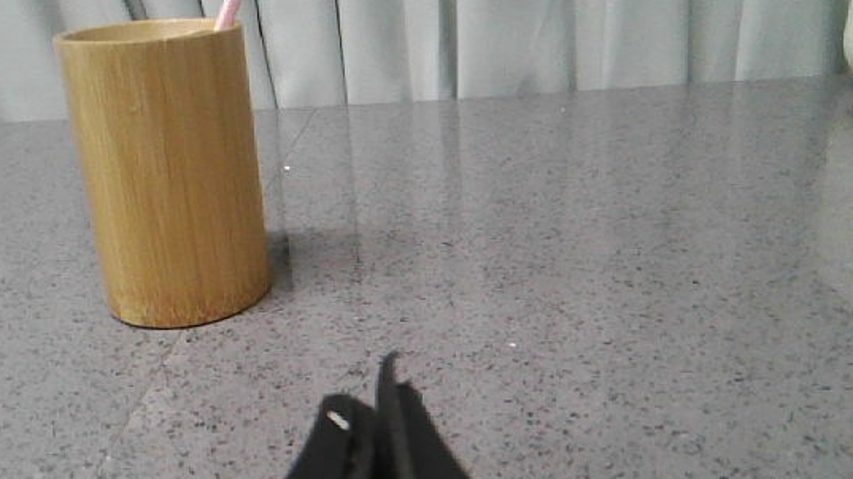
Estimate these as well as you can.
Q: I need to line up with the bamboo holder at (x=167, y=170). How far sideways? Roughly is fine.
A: 0.09 m left.
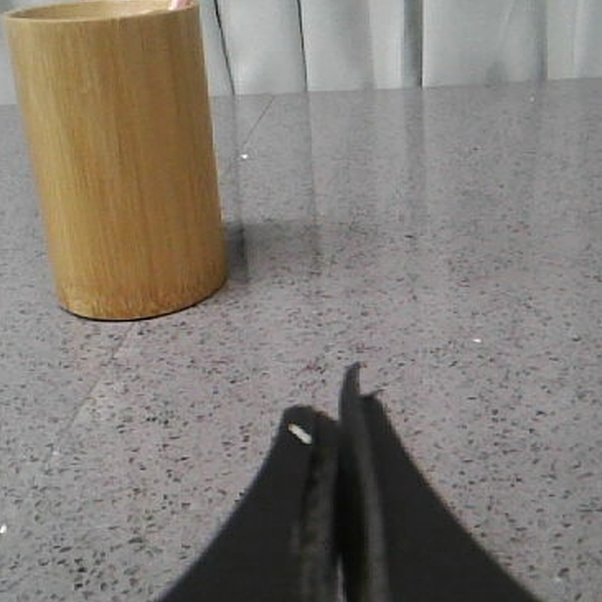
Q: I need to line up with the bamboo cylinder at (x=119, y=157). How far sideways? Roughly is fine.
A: 0.09 m left.
